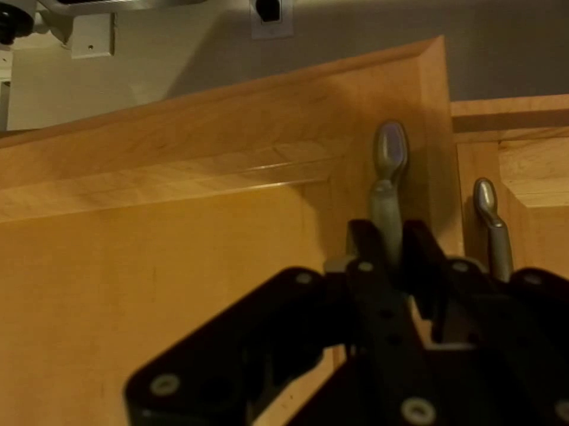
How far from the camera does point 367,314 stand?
9.6cm

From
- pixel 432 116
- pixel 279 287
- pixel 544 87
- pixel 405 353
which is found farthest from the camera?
pixel 544 87

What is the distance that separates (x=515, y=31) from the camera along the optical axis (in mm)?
634

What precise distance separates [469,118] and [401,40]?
0.39 m

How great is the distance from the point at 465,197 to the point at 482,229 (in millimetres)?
24

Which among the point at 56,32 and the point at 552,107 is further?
the point at 56,32

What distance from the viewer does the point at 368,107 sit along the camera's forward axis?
190 millimetres

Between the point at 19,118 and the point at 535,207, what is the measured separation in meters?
0.77

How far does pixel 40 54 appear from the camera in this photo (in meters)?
0.75

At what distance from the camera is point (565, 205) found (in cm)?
28.6

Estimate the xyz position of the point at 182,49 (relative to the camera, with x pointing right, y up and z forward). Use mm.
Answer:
(-163, 264, 715)

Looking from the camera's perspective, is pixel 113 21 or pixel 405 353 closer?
pixel 405 353

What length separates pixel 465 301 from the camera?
101 mm

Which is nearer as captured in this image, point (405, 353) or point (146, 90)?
point (405, 353)

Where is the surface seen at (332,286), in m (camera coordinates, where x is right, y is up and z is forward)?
(0.014, -0.021, 0.126)

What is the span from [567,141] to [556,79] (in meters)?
0.41

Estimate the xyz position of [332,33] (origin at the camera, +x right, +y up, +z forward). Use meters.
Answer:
(0.075, 0.283, 0.680)

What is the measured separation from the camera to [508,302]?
3.88 inches

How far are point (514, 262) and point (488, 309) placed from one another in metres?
0.22

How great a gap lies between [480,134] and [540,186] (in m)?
0.05

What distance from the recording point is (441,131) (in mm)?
177

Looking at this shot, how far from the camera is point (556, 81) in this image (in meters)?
0.61

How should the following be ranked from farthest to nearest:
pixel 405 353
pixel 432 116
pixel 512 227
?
pixel 512 227
pixel 432 116
pixel 405 353
